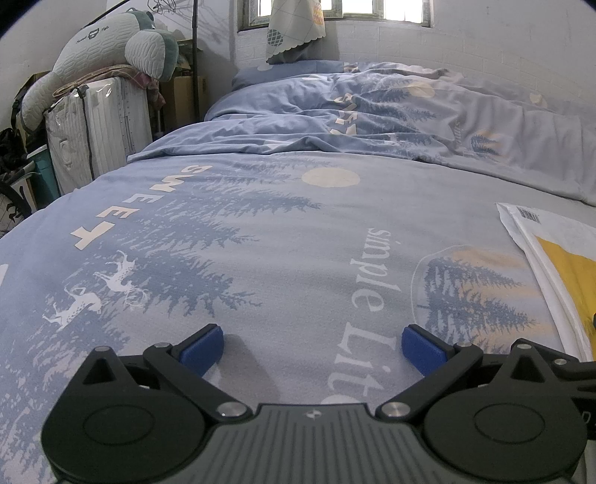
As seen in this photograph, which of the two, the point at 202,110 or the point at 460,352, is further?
the point at 202,110

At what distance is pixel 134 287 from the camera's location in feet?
0.600

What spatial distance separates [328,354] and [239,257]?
11.1cm

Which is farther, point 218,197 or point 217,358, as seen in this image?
point 218,197

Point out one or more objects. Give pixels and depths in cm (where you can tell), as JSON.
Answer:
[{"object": "rumpled duvet", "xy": [371, 123], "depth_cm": 61.5}, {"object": "wrapped white suitcase", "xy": [97, 127], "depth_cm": 63.4}, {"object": "plush toy", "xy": [112, 48]}, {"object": "blue printed bedsheet", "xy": [260, 242], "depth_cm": 23.1}, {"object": "window", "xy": [335, 14]}]

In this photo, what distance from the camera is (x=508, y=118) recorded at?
0.592m

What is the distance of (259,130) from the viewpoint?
662mm

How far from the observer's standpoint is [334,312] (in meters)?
0.165

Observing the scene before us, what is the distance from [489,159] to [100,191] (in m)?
0.843

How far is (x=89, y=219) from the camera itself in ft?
0.940

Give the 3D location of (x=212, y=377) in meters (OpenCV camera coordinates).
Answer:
(-0.052, 0.060, 0.128)

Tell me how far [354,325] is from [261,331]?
0.175 feet

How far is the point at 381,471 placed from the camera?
1.57 inches

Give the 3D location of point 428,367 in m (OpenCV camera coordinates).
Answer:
(0.051, 0.047, 0.110)

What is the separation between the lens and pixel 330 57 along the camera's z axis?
1013mm

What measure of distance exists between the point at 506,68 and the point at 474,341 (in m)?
1.385

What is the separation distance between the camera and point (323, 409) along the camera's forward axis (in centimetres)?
6.0

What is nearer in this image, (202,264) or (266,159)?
(202,264)
